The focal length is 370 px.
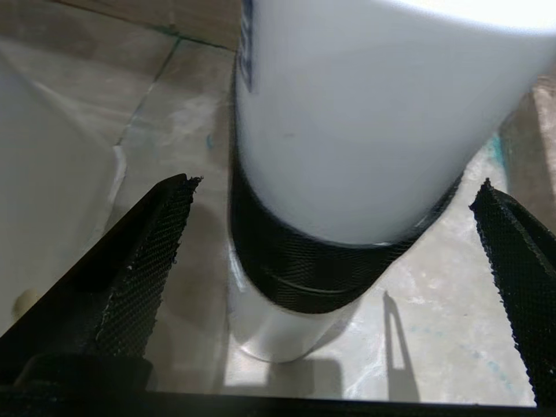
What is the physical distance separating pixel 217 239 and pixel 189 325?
0.215 feet

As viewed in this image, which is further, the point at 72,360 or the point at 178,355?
the point at 178,355

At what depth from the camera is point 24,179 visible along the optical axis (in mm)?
200

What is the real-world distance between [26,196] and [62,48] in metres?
0.221

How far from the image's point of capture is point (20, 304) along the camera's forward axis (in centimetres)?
21.2

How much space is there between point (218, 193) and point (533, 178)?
10.56 inches

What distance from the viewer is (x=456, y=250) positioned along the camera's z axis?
0.301m

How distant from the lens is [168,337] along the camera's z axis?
248 millimetres

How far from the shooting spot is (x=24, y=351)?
0.066 metres

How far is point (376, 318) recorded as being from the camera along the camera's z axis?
266 millimetres

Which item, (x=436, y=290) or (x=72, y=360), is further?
(x=436, y=290)

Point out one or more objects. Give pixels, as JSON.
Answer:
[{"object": "black textured band", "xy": [328, 266]}]

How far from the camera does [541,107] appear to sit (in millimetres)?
322

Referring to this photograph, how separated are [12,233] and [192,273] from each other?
110mm

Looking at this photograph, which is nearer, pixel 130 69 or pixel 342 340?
pixel 342 340

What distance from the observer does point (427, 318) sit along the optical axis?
26.9 centimetres

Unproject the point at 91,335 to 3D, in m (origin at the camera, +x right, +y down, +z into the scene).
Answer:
(-0.034, 0.023, 0.069)

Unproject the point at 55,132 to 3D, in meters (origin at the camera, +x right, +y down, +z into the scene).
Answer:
(-0.127, -0.043, 0.217)
